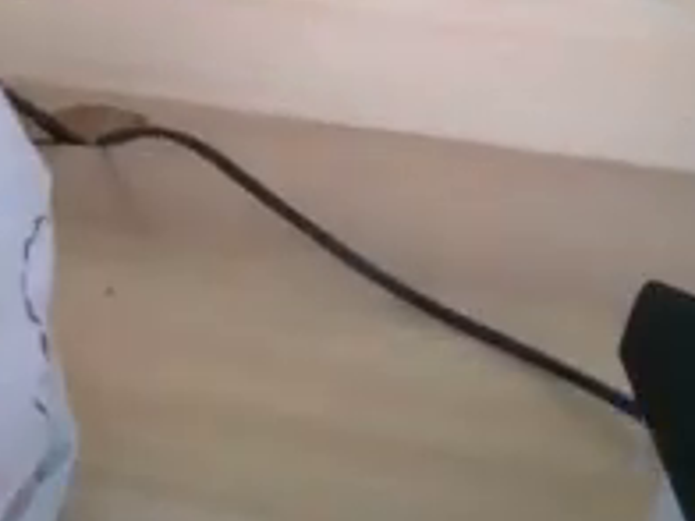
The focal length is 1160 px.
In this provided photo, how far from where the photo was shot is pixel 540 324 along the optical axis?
0.43m

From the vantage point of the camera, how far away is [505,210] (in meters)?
0.50

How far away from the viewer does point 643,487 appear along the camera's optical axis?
0.37 meters

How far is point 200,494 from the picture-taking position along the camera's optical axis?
329 mm

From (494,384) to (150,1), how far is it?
254 mm

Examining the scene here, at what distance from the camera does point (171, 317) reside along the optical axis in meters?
0.40

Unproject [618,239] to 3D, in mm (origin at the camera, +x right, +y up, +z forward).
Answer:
(104, 6, 491)

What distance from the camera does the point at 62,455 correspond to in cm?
29.3

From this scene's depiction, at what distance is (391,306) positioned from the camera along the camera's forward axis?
427 millimetres

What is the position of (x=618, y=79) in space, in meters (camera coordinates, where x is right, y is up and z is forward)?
(0.111, 0.074, 0.534)

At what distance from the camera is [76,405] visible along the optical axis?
0.36 meters

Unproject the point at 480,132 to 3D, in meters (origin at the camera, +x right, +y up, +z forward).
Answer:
(0.056, 0.055, 0.547)

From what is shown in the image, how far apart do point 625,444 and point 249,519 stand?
0.422 ft

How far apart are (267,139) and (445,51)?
84 mm

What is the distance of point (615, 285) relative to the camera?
1.521 feet

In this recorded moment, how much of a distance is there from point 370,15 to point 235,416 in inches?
9.17
